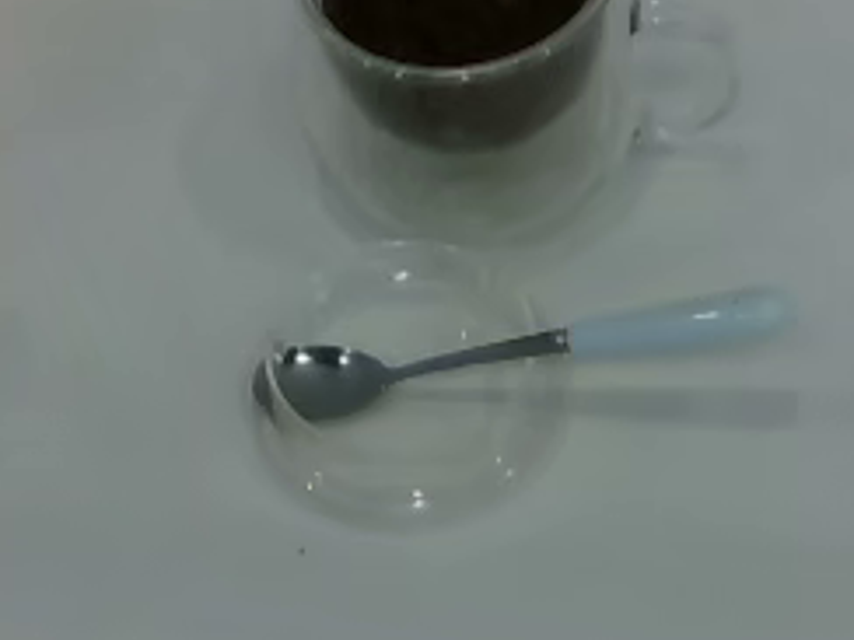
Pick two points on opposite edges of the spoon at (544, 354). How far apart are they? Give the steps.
Real size ~ 14.7 cm
Opposite edges: (253, 391), (788, 324)
Size in pixels = sqrt((788 - 253)**2 + (391 - 324)**2) = 539 px
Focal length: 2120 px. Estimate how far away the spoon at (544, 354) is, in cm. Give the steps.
Depth = focal length * real size / size in pixels = 2120 * 14.7 / 539 = 57.8 cm
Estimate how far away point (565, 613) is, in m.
0.541
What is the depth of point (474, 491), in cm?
56.3
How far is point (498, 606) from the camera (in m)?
0.544
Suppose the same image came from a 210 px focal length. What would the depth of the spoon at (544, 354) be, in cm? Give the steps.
Depth = focal length * real size / size in pixels = 210 * 14.7 / 539 = 5.7 cm
